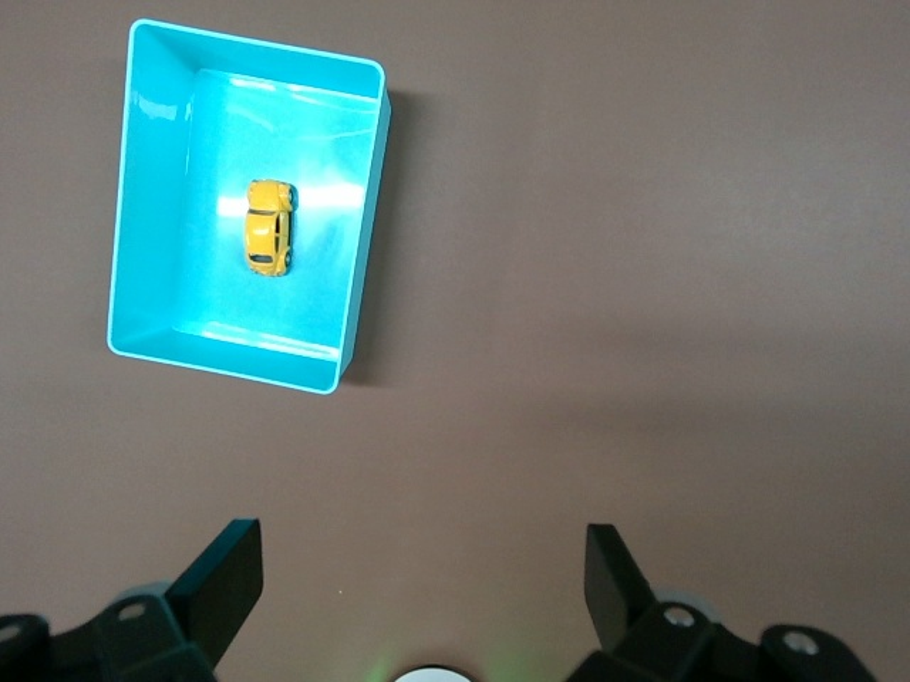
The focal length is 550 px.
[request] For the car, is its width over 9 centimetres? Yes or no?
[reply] No.
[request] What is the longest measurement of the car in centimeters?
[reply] Approx. 10.4 centimetres.
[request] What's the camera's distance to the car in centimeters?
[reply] Approx. 60.0 centimetres.
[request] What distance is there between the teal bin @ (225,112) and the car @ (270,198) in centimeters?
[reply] Approx. 11.3 centimetres.
